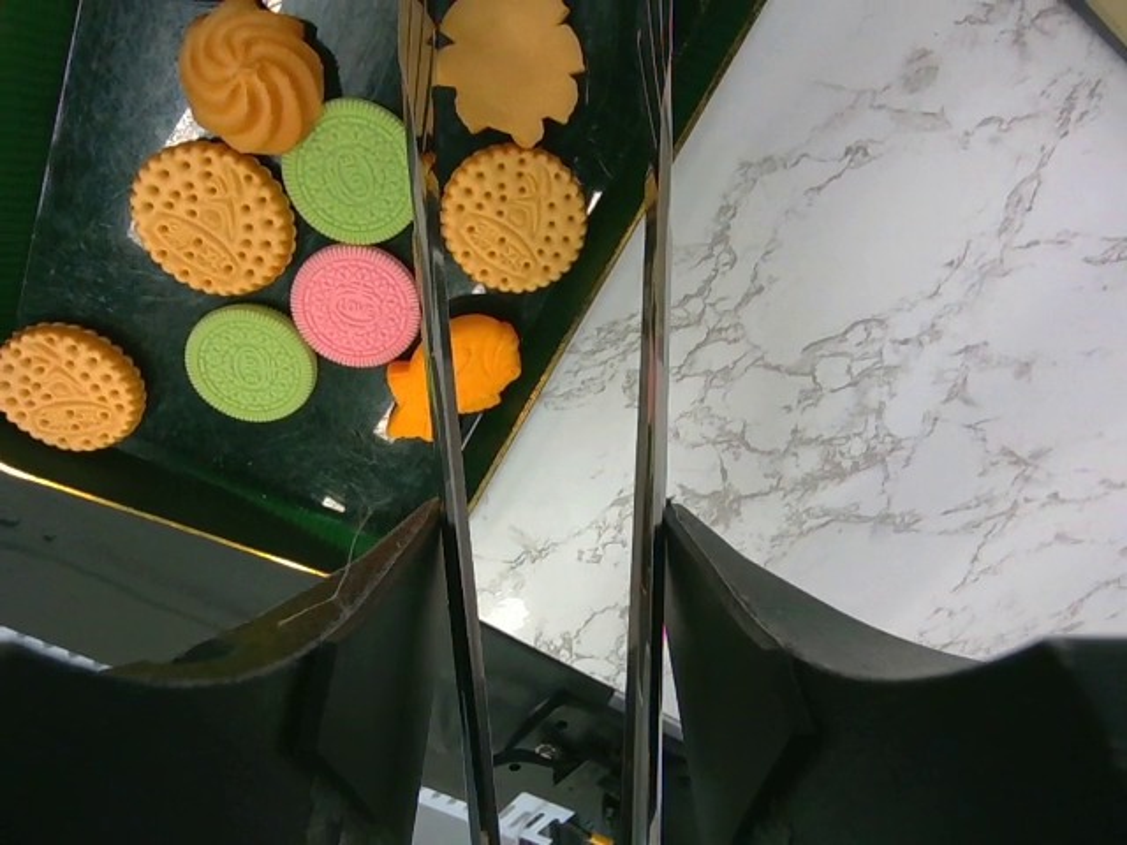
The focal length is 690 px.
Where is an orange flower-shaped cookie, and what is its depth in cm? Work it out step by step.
Pixel: (515, 57)
Opposite edges: (437, 73), (573, 73)
Size in the image = 573 - 437 = 136 px
True size: about 4.1 cm
Distance from the camera = focal length * true size / size in the image = 690 * 4.1 / 136 = 20.8 cm
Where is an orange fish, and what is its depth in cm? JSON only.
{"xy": [486, 347], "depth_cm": 23.8}
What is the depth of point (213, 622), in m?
0.307
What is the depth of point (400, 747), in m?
0.102
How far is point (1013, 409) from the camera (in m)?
0.296
